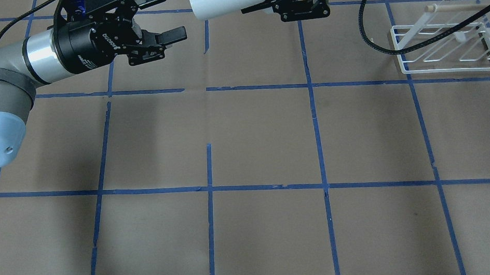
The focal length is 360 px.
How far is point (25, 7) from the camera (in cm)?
101.7
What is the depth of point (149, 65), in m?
0.92
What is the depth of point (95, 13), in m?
0.46
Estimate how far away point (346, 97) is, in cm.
85.7
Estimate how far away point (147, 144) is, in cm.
83.5
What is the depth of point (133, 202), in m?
0.78
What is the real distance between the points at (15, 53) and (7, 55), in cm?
1.5
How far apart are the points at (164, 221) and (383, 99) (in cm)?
57.3
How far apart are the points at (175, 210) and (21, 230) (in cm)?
33.1
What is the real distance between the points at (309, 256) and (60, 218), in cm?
52.1
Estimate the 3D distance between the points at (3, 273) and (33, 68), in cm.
48.8
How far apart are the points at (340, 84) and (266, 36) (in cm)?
21.9
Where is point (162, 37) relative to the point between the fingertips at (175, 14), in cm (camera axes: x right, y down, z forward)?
-2.2, 2.4, 4.7
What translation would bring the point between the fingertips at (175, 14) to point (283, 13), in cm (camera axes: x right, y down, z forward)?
13.9, 1.3, -6.3
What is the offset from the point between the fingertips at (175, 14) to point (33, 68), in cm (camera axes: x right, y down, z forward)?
-20.1, 7.7, 0.0
